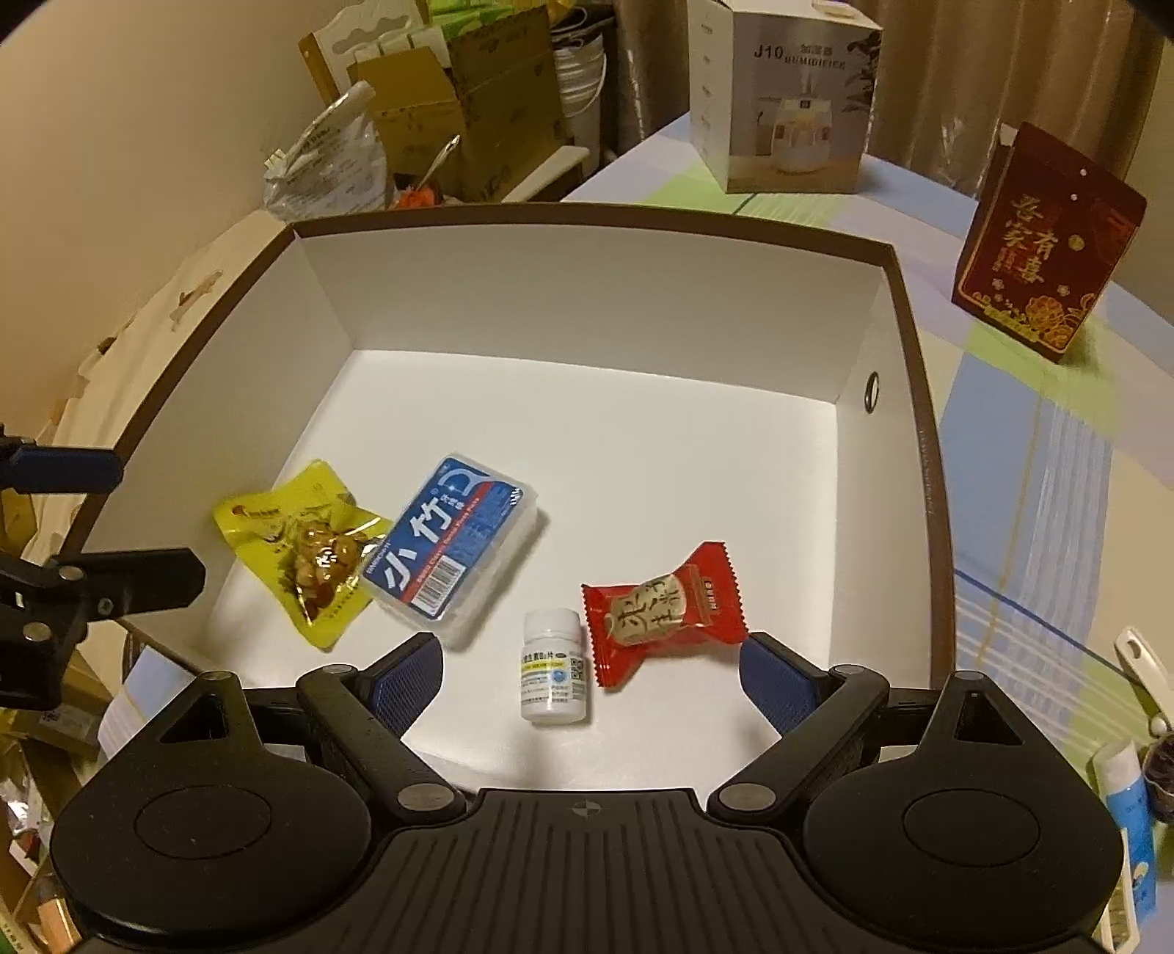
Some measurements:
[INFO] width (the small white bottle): 2.7 cm
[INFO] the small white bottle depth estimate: 22.9 cm
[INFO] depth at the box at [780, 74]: 31.0 cm
